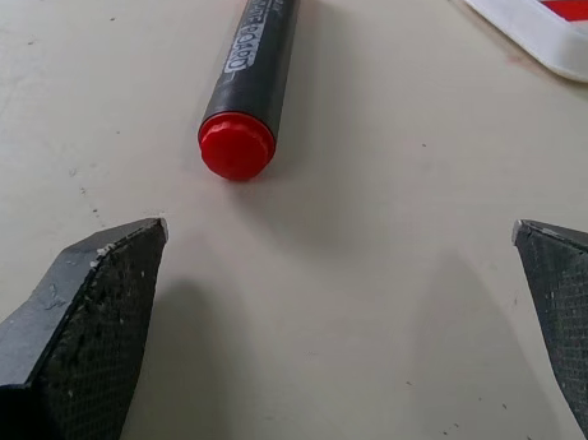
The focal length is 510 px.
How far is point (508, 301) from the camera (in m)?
0.111
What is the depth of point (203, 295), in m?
0.103
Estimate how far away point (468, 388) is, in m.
0.096
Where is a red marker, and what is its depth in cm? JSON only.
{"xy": [253, 70], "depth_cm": 13.5}
